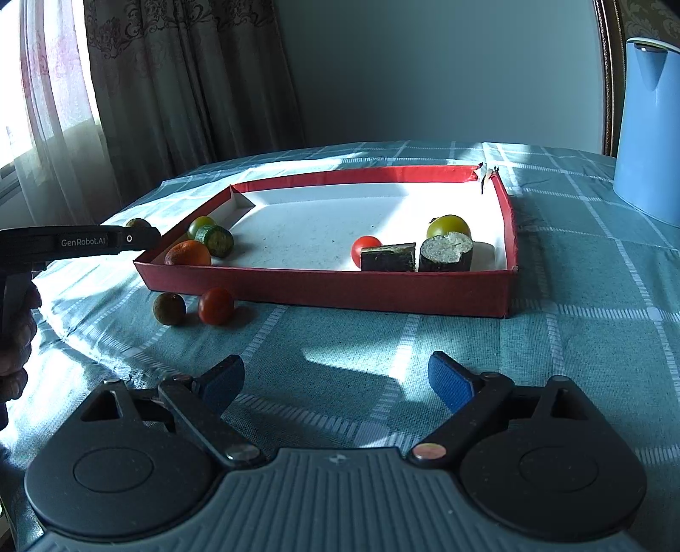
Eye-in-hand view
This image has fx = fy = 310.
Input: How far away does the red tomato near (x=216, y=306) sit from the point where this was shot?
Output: About 8.3in.
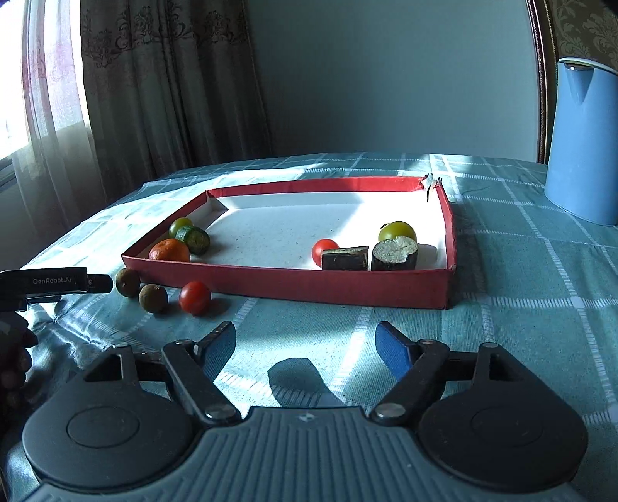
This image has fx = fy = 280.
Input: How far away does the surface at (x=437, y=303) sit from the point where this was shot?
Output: About 7.3in.
